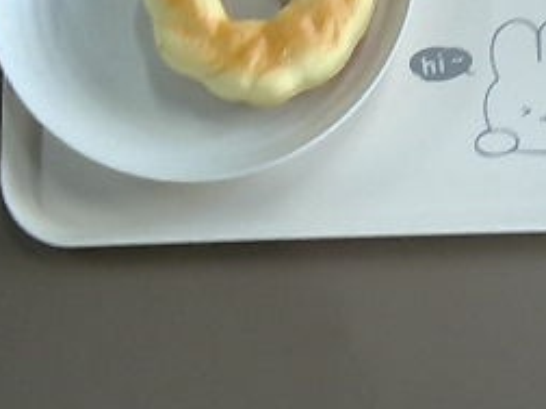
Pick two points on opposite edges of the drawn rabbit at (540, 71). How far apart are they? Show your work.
True span ≈ 5.9 cm
Opposite edges: (539, 25), (543, 152)
Span in pixels = √((543 − 539)² + (152 − 25)²) = 127 px
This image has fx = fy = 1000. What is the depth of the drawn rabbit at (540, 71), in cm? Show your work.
Depth = focal length × true span / span in pixels = 1000 × 5.9 / 127 = 46.5 cm
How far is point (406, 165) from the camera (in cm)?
45.4
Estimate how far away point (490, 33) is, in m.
0.460
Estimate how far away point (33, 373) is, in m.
0.458
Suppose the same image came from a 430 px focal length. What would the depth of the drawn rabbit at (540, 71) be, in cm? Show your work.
Depth = focal length × true span / span in pixels = 430 × 5.9 / 127 = 20.0 cm
